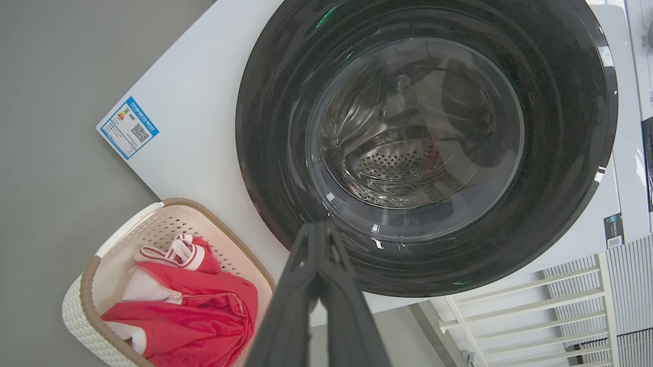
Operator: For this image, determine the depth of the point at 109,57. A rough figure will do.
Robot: 518 mm
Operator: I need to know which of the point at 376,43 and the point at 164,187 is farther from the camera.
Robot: the point at 164,187
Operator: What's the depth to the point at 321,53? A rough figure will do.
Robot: 298 mm
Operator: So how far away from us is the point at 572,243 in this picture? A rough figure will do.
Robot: 382 mm
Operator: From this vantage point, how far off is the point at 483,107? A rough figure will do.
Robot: 330 mm
